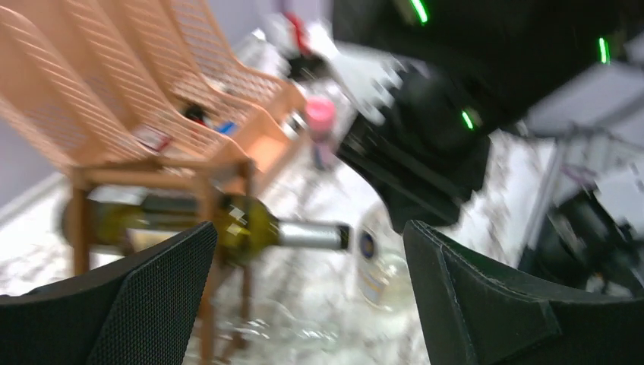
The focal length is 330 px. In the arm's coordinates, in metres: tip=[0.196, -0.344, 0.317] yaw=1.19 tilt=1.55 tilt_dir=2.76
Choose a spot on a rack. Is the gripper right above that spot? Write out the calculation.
Rack: pixel (152, 179)
Spot straight below the gripper: below the image
Gap right in the image: about -0.142 m
Gap up in the image: about 0.102 m
Image right, in the arm's axes = (cos(yaw), sin(yaw)) = (cos(1.19), sin(1.19)) = (0.372, 0.928)
Image up, in the arm's axes = (-sin(yaw), cos(yaw)) = (-0.928, 0.372)
Move = gap right * image right + gap up * image up = -0.142 * (0.372, 0.928) + 0.102 * (-0.928, 0.372) = (-0.147, -0.094) m
Goal = tip + move = (0.196, -0.344) + (-0.147, -0.094) = (0.049, -0.438) m
Distance to move = sqrt((-0.147)^2 + (-0.094)^2) = 0.174 m
Lined up (within 0.02 m)? 0.174 >= 0.02, so no
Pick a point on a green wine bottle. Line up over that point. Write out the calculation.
Green wine bottle: pixel (243, 226)
Spot straight below the gripper: below the image
Gap right in the image: about -0.077 m
Gap up in the image: about 0.092 m
Image right, in the arm's axes = (cos(yaw), sin(yaw)) = (cos(1.19), sin(1.19)) = (0.372, 0.928)
Image up, in the arm's axes = (-sin(yaw), cos(yaw)) = (-0.928, 0.372)
Move = gap right * image right + gap up * image up = -0.077 * (0.372, 0.928) + 0.092 * (-0.928, 0.372) = (-0.114, -0.037) m
Goal = tip + move = (0.196, -0.344) + (-0.114, -0.037) = (0.082, -0.381) m
Distance to move = sqrt((-0.114)^2 + (-0.037)^2) = 0.120 m
Already lined up (within 0.02 m)? 0.120 >= 0.02, so no
